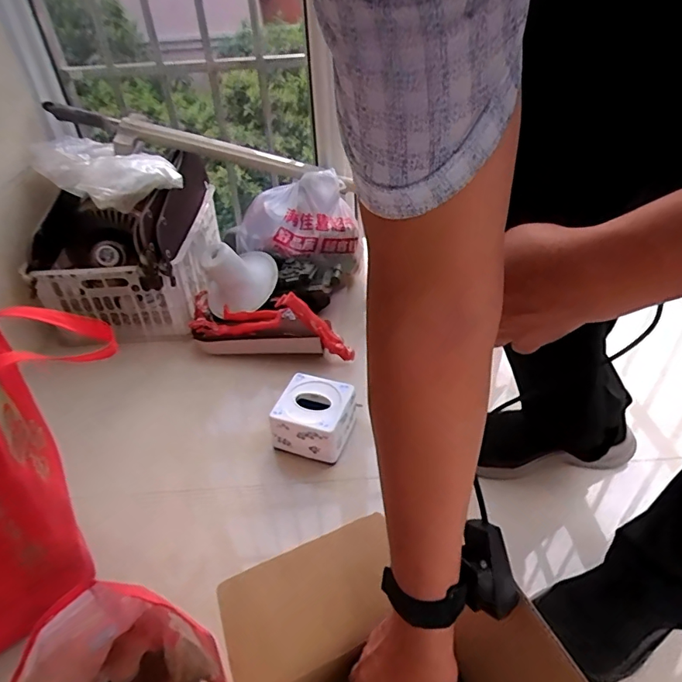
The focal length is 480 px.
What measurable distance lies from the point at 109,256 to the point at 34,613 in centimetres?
60.7

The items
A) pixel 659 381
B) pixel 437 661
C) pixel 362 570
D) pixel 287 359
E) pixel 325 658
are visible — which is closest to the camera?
pixel 437 661

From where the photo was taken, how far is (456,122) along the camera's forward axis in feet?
0.648

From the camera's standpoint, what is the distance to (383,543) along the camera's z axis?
510mm

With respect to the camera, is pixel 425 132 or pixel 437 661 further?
pixel 437 661

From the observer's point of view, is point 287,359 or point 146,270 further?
point 287,359

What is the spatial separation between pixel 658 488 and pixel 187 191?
139.4 cm

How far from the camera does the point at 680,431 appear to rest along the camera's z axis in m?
1.131

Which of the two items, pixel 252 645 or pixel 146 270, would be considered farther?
pixel 146 270

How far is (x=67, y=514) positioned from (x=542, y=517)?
0.682 metres

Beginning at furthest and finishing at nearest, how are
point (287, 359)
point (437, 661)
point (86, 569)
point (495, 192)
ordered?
point (287, 359)
point (86, 569)
point (437, 661)
point (495, 192)

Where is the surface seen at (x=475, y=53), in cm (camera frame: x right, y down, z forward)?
(5.2, -11.1, 18.4)

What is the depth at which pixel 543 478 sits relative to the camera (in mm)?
774

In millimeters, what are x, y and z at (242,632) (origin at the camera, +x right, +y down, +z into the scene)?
(-94, 278, 457)

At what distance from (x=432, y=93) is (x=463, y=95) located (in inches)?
0.50

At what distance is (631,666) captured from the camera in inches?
19.31

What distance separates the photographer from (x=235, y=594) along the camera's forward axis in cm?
47.5

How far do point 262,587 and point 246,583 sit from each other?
0.017 meters

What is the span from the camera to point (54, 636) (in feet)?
1.522

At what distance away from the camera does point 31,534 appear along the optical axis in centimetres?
51.6

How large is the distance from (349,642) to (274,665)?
0.236 ft

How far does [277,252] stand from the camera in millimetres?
1020

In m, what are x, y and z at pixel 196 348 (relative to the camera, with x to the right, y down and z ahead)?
(-0.292, 0.015, 0.967)
